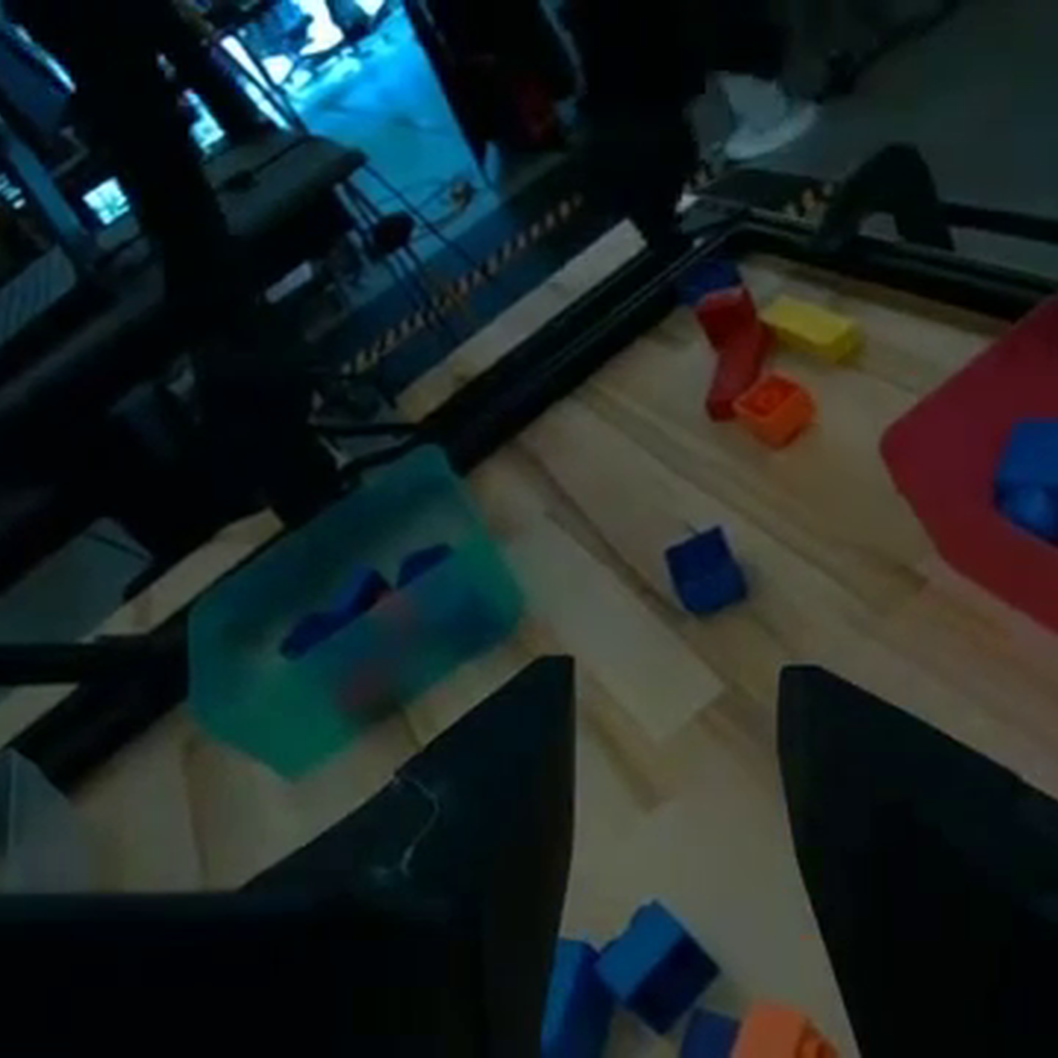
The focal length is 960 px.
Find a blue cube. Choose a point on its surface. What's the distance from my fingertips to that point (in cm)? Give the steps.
Where the fingertips would meet: pixel (688, 696), depth ≈ 10.9 cm
Blue cube: pixel (656, 968), depth ≈ 32.2 cm
Ahead = object depth - fingertip depth = 32.2 - 10.9 = 21.3 cm
Right of the fingertips ≈ 1.0 cm
Down from the fingertips ≈ 12.9 cm
Distance = √(ahead² + right² + down²) = √(21.3² + 1.0² + 12.9²) = 24.9 cm
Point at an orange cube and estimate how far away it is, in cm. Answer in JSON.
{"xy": [774, 407], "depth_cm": 52.8}
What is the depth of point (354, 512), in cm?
60.4
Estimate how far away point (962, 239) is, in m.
2.081
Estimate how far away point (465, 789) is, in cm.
7.2
